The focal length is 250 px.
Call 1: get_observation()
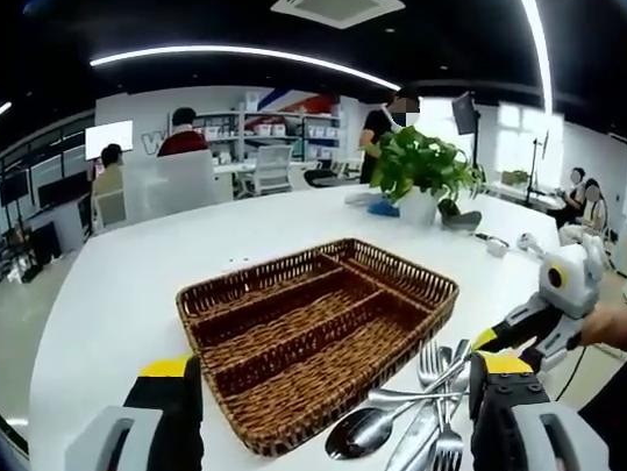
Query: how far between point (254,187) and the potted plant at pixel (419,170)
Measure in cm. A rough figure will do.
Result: 246
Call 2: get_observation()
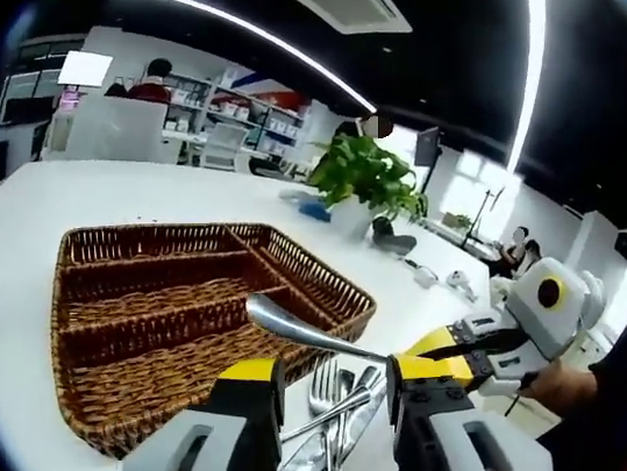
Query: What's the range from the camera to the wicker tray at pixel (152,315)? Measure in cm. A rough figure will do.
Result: 16
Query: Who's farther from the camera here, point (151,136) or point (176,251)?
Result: point (151,136)
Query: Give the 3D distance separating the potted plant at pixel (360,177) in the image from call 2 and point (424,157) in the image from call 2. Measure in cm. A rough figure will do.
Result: 163
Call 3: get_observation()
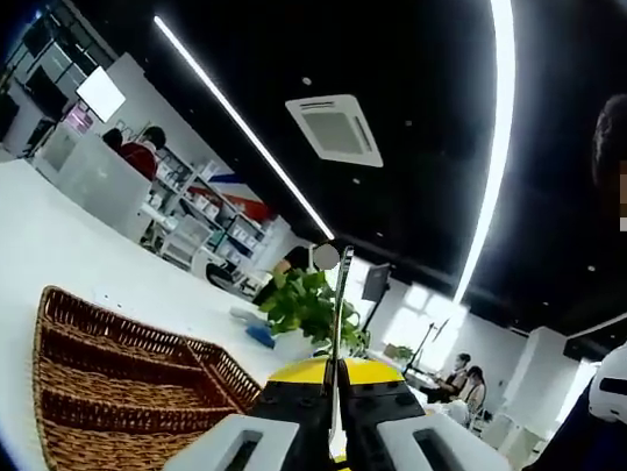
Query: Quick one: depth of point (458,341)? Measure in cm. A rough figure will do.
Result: 393
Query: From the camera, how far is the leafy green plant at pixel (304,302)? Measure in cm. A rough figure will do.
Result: 73
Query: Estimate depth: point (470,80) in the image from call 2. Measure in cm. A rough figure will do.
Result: 231
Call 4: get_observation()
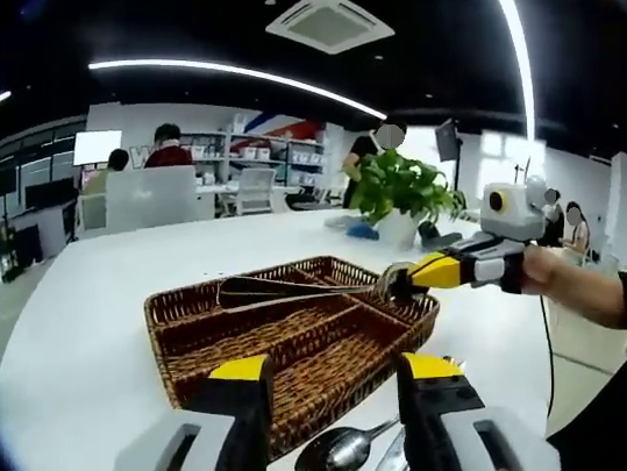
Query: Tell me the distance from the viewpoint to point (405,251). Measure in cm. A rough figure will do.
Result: 71
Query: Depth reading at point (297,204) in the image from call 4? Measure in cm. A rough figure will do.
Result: 189
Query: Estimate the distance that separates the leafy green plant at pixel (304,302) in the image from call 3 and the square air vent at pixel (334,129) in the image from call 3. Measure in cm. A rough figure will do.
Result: 210
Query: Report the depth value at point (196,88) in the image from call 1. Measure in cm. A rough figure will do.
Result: 387
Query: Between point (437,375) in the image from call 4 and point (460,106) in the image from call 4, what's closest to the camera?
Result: point (437,375) in the image from call 4
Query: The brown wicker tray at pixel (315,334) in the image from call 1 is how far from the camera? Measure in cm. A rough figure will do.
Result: 26
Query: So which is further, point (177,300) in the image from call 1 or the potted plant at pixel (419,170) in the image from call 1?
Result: potted plant at pixel (419,170) in the image from call 1
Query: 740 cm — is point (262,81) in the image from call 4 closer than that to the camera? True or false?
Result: true
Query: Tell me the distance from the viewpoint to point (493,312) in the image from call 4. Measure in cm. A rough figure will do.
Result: 36
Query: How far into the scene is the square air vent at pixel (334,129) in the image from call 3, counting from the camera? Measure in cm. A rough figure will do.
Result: 237
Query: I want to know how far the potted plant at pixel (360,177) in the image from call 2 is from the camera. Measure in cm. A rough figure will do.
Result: 67
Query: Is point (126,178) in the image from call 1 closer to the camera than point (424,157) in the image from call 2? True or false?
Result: true
